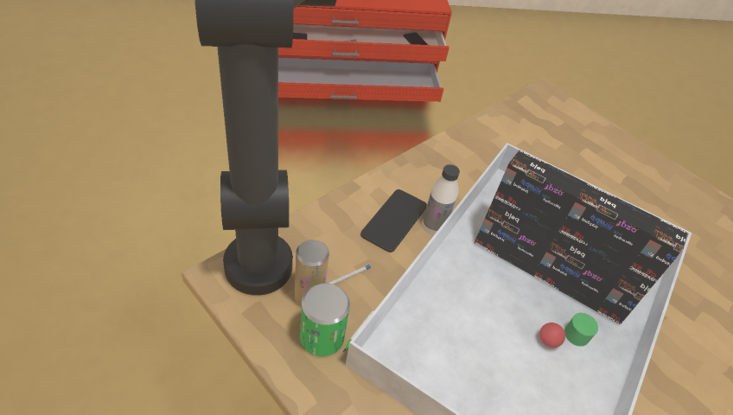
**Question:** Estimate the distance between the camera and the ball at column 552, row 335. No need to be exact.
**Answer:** 94 cm

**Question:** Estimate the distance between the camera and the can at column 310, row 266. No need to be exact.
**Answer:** 87 cm

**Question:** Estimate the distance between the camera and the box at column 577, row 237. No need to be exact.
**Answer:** 96 cm

